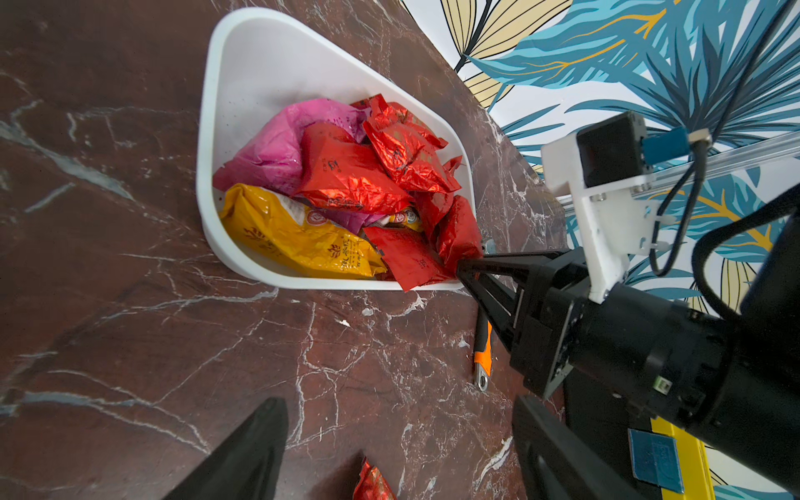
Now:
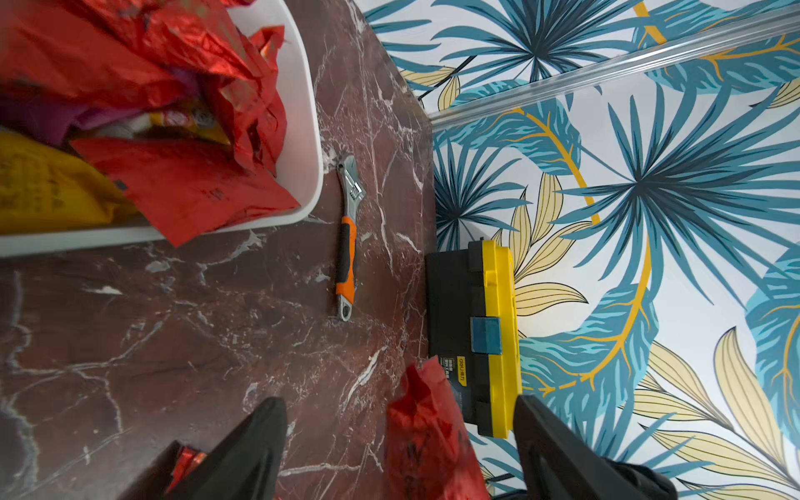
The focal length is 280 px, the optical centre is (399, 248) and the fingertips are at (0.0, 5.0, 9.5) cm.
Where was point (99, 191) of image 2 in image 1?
[370, 259]
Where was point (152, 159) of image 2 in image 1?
[393, 239]
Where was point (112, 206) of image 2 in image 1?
[374, 268]
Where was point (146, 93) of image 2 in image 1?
[396, 205]
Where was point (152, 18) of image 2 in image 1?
[409, 167]
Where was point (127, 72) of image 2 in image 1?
[394, 196]
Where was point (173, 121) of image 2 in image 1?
[398, 219]
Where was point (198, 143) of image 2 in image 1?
[409, 231]
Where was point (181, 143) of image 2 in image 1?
[403, 230]
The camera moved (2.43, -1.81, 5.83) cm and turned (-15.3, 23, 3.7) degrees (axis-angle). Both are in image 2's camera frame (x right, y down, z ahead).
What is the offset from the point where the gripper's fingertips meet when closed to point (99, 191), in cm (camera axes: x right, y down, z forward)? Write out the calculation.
Same point in image 1: (370, 259)
Lens distortion: small
With the camera's turn undone = (370, 259) rotated by (15.3, -23, -3.7) degrees = (239, 185)
Parallax in x = 239 - 99 = 140 px
Pixels from centre = 239 - 399 = -160 px
Depth = (focal length * move right - pixels from centre * move ahead) / parallax = (280 * 2.43 - (-160) * 5.83) / 140 = (680.4 - (-932.8)) / 140 = 1613.2 / 140 = 11.5 cm
Right of the camera = (x - centre x) * depth / focal length = (99 - 399) * 11.5 / 280 = -12.3 cm
Down from the camera = (y - centre y) * depth / focal length = (191 - 248) * 11.5 / 280 = -2.3 cm
Offset = (right, down, depth) - fingertips = (-12.3, -2.3, 11.5) - (0.0, 5.0, 9.5) = (-12.3, -7.3, 2.0) cm
Would closing now pinch that exact spot? no
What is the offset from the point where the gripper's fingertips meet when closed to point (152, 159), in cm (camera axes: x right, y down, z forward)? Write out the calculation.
Same point in image 1: (393, 239)
Lens distortion: small
With the camera's turn undone = (393, 239) rotated by (15.3, -23, -3.7) degrees = (266, 160)
Parallax in x = 266 - 152 = 114 px
Pixels from centre = 266 - 399 = -133 px
Depth = (focal length * move right - pixels from centre * move ahead) / parallax = (280 * 2.43 - (-133) * 5.83) / 114 = (680.4 - (-775.39)) / 114 = 1455.79 / 114 = 12.8 cm
Right of the camera ~ -11.3 cm
Down from the camera ~ -3.8 cm
Offset = (right, down, depth) - fingertips = (-11.3, -3.8, 12.8) - (0.0, 5.0, 9.5) = (-11.3, -8.8, 3.3) cm
Would closing now pinch that exact spot? no
